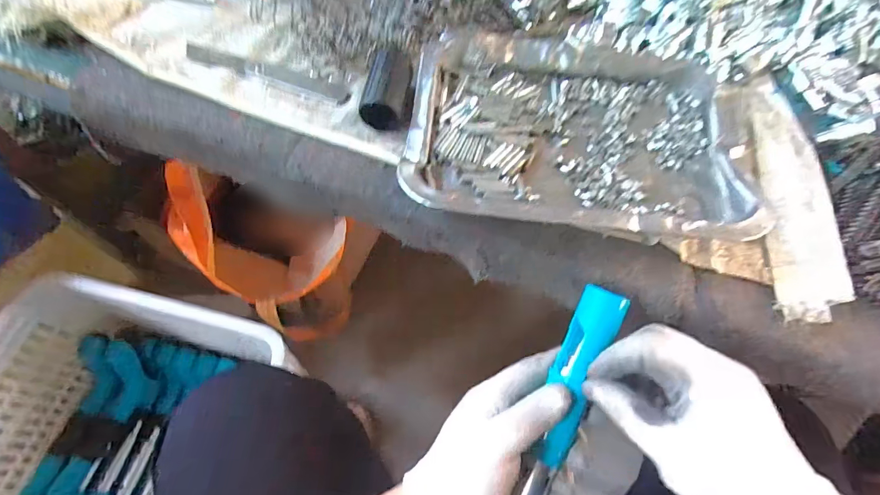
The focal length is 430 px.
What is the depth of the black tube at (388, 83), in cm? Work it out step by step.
Edges: (396, 46), (378, 130)
Actual span: about 6.9 cm
Apparent span = sqrt((396 - 378)^2 + (130 - 46)^2) = 86 px
Distance from the camera = focal length * actual span / apparent span = 430 * 6.9 / 86 = 34.5 cm
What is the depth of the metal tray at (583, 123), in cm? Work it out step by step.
Edges: (396, 167), (773, 219)
Actual span: about 29.7 cm
Apparent span = sqrt((773 - 396)^2 + (219 - 167)^2) = 381 px
Distance from the camera = focal length * actual span / apparent span = 430 * 29.7 / 381 = 33.5 cm
